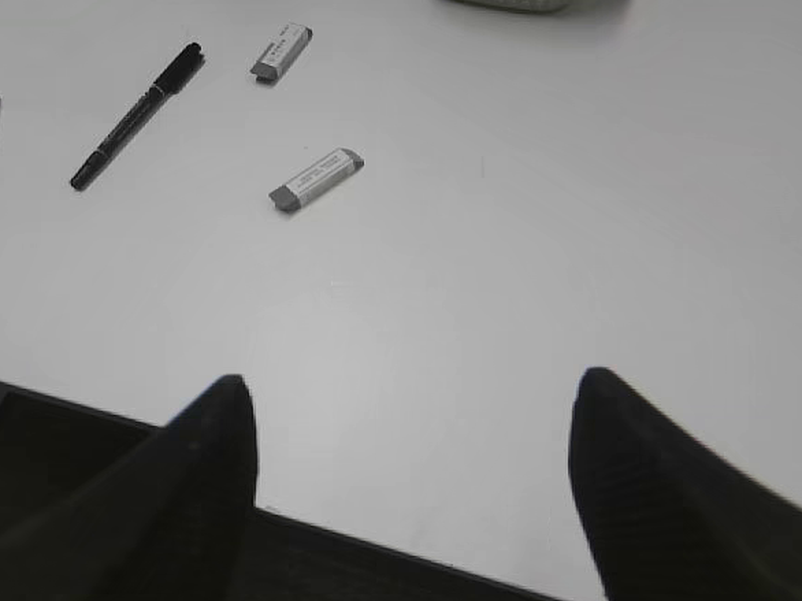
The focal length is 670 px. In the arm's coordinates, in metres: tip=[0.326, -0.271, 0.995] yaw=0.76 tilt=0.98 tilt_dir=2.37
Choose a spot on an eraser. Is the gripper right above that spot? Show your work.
Eraser: at (335, 166)
Where the gripper would land: (435, 591)
Offset right in the image ~ -0.056 m
Offset up in the image ~ 0.243 m
Image right, in the arm's axes = (cos(yaw), sin(yaw)) = (cos(0.76), sin(0.76)) = (0.725, 0.689)
Image up, in the arm's axes = (-sin(yaw), cos(yaw)) = (-0.689, 0.725)
Move = offset right * image right + offset up * image up = -0.056 * (0.725, 0.689) + 0.243 * (-0.689, 0.725) = (-0.208, 0.138) m
Target = tip + move = (0.326, -0.271) + (-0.208, 0.138) = (0.118, -0.133) m
Distance to move = sqrt((-0.208)**2 + 0.138**2) = 0.250 m
Lined up (within 0.02 m)? 0.250 >= 0.02, so no
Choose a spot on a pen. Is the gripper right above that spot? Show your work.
Pen: at (181, 69)
Where the gripper would land: (435, 591)
Offset right in the image ~ -0.168 m
Offset up in the image ~ 0.338 m
Image right, in the arm's axes = (cos(yaw), sin(yaw)) = (cos(0.76), sin(0.76)) = (0.725, 0.689)
Image up, in the arm's axes = (-sin(yaw), cos(yaw)) = (-0.689, 0.725)
Move = offset right * image right + offset up * image up = -0.168 * (0.725, 0.689) + 0.338 * (-0.689, 0.725) = (-0.355, 0.129) m
Target = tip + move = (0.326, -0.271) + (-0.355, 0.129) = (-0.029, -0.142) m
Distance to move = sqrt((-0.355)**2 + 0.129**2) = 0.378 m
Lined up (within 0.02 m)? 0.378 >= 0.02, so no
